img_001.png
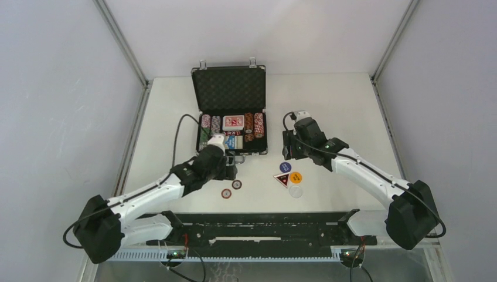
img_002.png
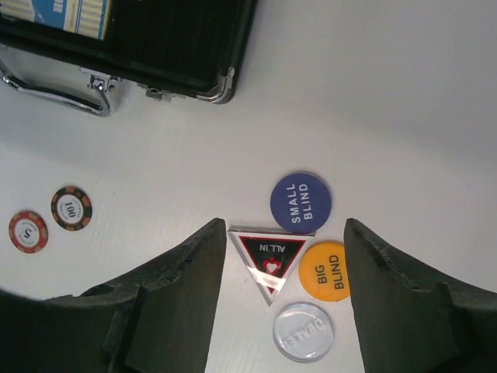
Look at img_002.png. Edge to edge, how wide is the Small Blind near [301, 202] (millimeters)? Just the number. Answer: 48
